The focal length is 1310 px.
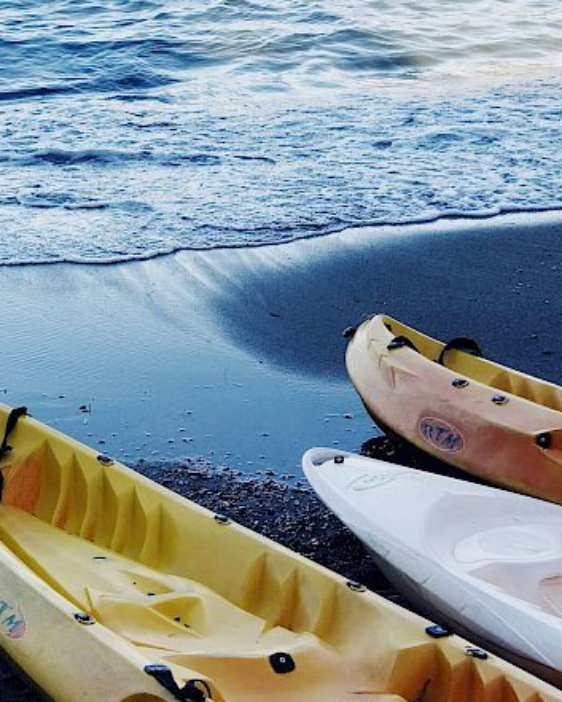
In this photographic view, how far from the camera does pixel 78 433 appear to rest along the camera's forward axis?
5.93 m

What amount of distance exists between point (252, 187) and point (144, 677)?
6.17 metres

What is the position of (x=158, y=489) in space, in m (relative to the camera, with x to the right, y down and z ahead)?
(-0.44, 0.50, 4.73)

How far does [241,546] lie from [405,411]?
1.37m

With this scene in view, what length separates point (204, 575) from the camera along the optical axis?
14.7ft

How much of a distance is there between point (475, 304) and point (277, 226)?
1.76m

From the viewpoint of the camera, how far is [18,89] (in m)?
11.9

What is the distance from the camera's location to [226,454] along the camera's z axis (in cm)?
582

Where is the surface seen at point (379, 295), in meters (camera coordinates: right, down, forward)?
(0.56, -0.32, 7.48)

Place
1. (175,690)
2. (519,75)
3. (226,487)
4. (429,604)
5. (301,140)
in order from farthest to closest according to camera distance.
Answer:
(519,75), (301,140), (226,487), (429,604), (175,690)

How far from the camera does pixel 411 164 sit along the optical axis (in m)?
9.86

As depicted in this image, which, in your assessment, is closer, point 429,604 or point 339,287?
point 429,604

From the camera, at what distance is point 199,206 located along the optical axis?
8.98 metres

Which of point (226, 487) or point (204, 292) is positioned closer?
point (226, 487)

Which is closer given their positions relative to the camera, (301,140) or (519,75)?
(301,140)

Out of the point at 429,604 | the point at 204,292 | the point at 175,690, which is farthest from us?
the point at 204,292

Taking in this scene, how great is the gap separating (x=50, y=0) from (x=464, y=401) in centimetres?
1165

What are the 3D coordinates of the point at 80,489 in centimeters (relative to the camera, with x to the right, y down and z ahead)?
(-76, 52, 493)

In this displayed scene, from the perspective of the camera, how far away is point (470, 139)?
10431 mm

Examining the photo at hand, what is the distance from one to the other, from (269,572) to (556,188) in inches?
225

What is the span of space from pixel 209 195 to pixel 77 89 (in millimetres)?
3313

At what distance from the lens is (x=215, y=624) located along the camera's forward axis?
420 cm

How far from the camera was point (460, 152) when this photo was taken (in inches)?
399
